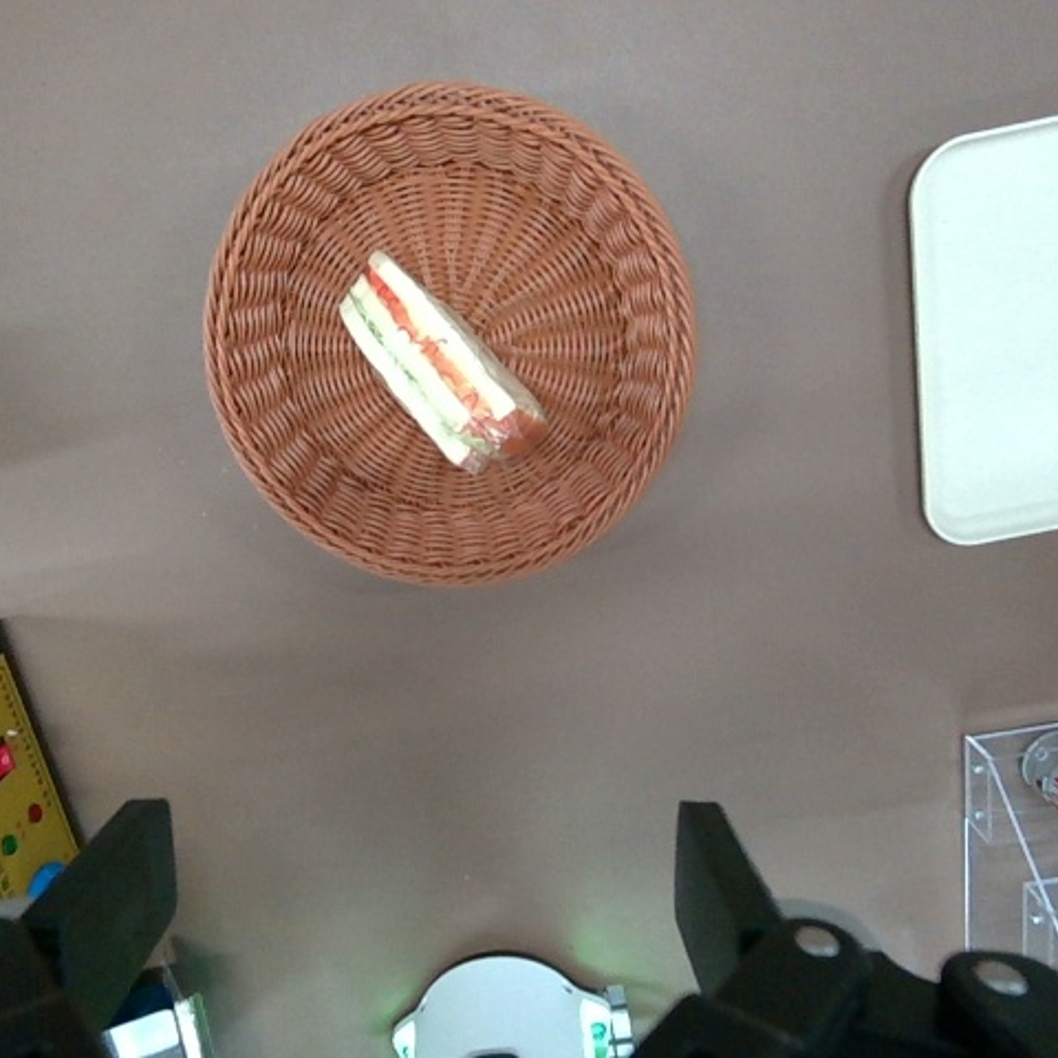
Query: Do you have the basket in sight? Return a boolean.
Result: True
